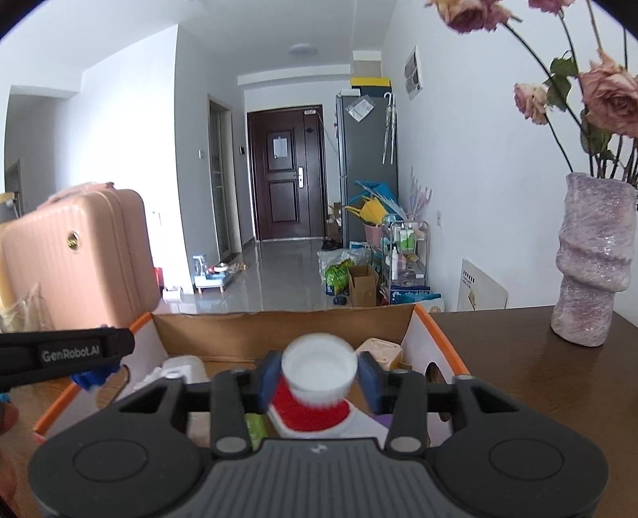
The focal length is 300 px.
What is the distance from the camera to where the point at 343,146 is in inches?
102.07

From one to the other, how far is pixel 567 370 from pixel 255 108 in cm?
481.9

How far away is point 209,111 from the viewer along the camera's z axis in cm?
278.9

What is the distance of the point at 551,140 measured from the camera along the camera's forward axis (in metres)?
0.55

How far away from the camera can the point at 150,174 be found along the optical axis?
2253 mm

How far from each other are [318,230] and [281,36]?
2.93m

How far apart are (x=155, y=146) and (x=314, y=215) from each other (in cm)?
274.8

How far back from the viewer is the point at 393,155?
8.459ft

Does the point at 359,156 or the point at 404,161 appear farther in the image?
the point at 359,156

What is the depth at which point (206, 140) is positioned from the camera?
9.264ft

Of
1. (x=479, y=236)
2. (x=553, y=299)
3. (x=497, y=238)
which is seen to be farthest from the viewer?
(x=479, y=236)

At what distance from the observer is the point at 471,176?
1.12 meters

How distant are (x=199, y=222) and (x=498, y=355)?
3.02m

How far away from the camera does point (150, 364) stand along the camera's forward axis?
30.9 centimetres

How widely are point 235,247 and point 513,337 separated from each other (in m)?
3.84

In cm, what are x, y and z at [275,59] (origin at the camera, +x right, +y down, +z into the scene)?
(-59.1, -305.0, 305.4)

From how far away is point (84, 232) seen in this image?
290mm

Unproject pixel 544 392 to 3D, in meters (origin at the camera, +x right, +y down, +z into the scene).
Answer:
(0.249, 0.115, 0.243)

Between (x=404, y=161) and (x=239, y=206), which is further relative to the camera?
(x=239, y=206)

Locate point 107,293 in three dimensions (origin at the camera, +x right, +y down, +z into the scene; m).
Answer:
(-0.286, 0.007, 0.326)

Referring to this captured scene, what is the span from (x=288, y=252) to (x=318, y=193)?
1119mm

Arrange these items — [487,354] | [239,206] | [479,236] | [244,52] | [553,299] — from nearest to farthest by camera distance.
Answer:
[487,354], [553,299], [479,236], [244,52], [239,206]

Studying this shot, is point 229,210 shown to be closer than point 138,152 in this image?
No
